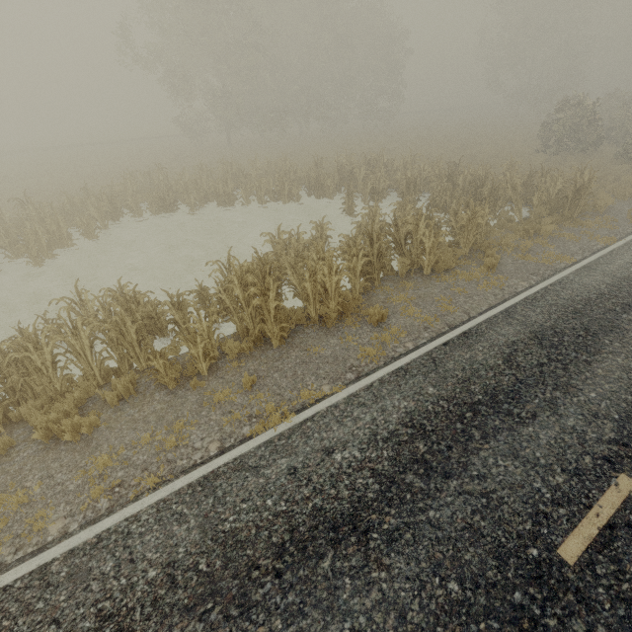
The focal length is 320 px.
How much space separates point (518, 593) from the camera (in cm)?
357

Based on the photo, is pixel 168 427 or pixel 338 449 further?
pixel 168 427

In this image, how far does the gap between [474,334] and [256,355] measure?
514 cm

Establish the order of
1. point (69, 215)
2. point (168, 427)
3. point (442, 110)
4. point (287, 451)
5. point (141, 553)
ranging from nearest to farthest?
point (141, 553), point (287, 451), point (168, 427), point (69, 215), point (442, 110)

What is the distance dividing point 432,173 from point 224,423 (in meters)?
16.1

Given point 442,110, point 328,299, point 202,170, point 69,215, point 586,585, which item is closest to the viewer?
point 586,585

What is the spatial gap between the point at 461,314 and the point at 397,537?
581 cm

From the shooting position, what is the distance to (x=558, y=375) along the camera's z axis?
613cm

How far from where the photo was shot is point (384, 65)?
3353cm

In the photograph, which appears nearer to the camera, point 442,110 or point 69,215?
point 69,215

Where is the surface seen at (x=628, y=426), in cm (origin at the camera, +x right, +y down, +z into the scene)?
(512, 180, 518)

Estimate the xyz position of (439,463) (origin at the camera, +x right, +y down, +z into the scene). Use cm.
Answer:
(190, 226, 485)

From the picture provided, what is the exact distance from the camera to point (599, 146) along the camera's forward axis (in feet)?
78.4

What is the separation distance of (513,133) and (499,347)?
3490 cm

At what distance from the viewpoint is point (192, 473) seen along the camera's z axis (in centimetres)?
503

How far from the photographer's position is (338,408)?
19.3ft

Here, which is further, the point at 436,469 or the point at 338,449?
the point at 338,449

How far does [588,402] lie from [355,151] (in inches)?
1066

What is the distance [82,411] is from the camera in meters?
6.36

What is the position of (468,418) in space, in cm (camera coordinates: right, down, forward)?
(265, 177, 548)

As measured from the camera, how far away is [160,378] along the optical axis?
21.2 feet

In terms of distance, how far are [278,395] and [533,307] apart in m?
6.79

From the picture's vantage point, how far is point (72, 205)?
16.0 m
